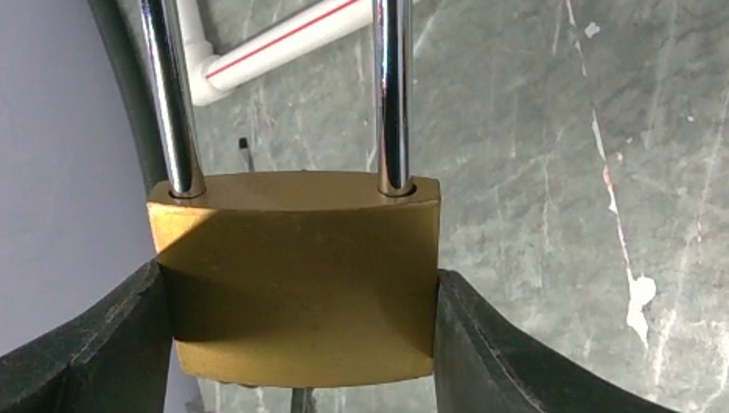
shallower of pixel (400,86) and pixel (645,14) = Pixel (400,86)
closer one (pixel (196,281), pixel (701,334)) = Pixel (196,281)
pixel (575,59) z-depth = 327 millimeters
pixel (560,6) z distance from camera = 326 millimeters
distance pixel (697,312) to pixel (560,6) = 155 millimeters
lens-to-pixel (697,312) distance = 312 millimeters
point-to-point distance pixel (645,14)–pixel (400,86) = 215 millimeters
